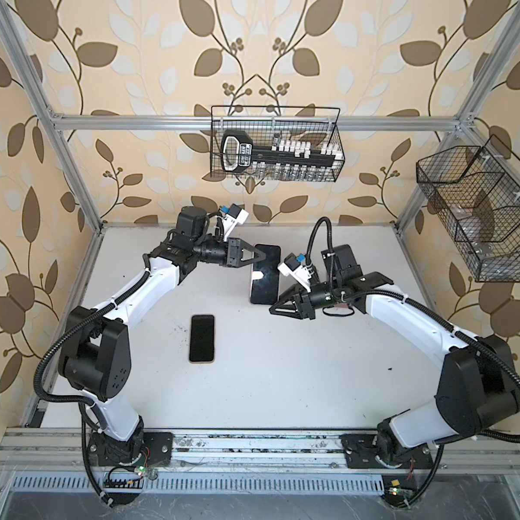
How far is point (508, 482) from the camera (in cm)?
71.7
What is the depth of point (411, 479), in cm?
71.8
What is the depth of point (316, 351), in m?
0.922
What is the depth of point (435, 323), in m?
0.506
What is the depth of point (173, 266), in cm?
61.3
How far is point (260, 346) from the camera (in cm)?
92.4
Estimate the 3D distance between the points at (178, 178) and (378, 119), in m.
0.645
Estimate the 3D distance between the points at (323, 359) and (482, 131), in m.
0.758
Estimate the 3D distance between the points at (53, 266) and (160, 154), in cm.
48.4
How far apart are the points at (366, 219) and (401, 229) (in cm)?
14.2
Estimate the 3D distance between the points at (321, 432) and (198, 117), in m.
0.910
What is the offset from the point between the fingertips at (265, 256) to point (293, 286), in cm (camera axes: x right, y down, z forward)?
6.9, 7.2, 1.1
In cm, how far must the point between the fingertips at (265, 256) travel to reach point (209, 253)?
13.7
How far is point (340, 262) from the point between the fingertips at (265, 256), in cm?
17.1
